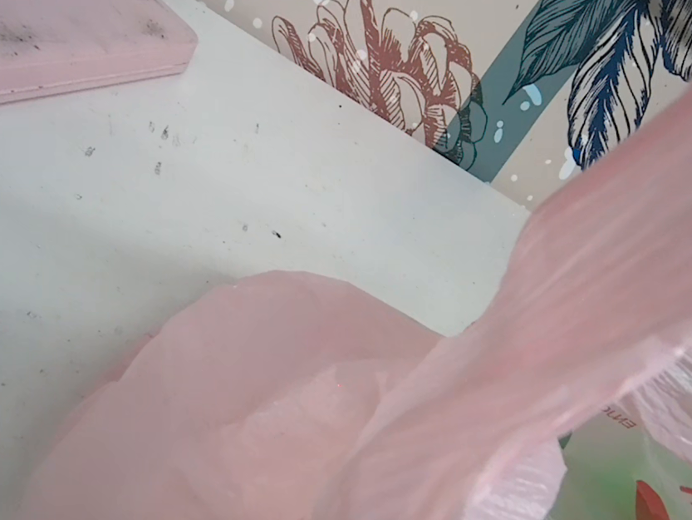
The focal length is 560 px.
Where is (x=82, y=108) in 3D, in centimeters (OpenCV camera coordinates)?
(-16.4, -8.8, 34.7)

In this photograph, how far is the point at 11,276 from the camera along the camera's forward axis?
0.820ft

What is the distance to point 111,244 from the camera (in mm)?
293

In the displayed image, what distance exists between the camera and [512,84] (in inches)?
24.22

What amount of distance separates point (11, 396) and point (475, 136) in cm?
54.5

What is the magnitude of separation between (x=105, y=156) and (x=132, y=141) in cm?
2.6

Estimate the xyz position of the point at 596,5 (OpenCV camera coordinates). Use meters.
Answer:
(0.255, -0.242, 0.569)

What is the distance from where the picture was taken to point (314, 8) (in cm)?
55.9

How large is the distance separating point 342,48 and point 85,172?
1.131 ft

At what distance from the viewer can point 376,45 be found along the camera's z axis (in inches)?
22.94

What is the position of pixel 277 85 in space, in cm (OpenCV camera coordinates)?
(-6.4, -15.1, 51.6)

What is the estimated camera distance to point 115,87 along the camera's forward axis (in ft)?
1.24

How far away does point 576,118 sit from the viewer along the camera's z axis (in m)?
0.64

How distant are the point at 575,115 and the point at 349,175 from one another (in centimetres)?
31.3

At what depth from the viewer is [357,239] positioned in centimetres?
43.0

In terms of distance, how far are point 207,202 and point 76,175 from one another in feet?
0.26

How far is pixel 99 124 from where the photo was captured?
1.138 feet

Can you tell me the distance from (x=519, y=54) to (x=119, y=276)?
483 mm
